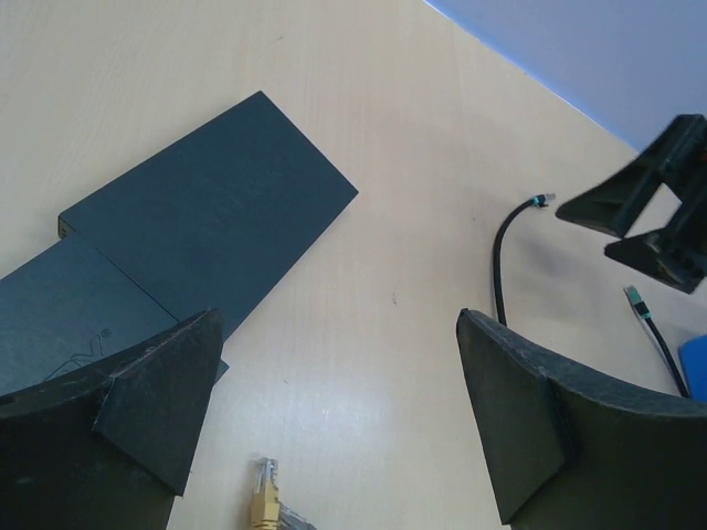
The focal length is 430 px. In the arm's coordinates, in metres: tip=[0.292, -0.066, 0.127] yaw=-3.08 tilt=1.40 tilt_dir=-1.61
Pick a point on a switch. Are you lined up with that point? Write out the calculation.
Switch: pixel (210, 210)
Where the gripper would land if lowered straight down: (234, 385)
Offset right in the picture: about -0.035 m
Offset up in the picture: about 0.087 m
Picture right, in the arm's axes = (cos(yaw), sin(yaw)) = (cos(-3.08), sin(-3.08)) = (-0.998, -0.062)
Picture up, in the arm's axes = (-sin(yaw), cos(yaw)) = (0.062, -0.998)
Move = offset right * picture right + offset up * picture up = -0.035 * (-0.998, -0.062) + 0.087 * (0.062, -0.998) = (0.040, -0.085) m
Goal = tip + move = (0.292, -0.066) + (0.040, -0.085) = (0.332, -0.151) m
Length of the move = sqrt(0.040^2 + (-0.085)^2) = 0.094 m
Lined up (within 0.02 m)? 0.094 >= 0.02, so no
